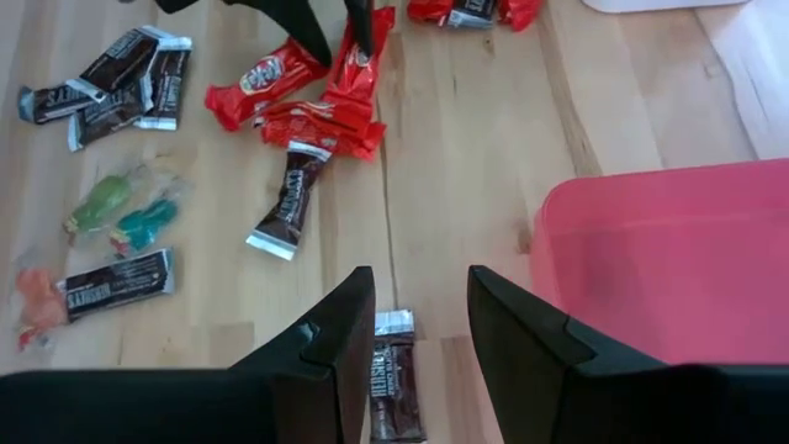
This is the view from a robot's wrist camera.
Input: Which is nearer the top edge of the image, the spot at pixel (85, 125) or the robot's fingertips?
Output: the spot at pixel (85, 125)
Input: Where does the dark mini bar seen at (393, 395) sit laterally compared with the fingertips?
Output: 0.009 m to the left
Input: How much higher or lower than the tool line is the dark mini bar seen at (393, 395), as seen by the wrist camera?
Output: 0.113 m down
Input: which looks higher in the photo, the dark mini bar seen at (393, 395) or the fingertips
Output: the fingertips
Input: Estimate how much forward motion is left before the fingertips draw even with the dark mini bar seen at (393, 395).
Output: 0.076 m
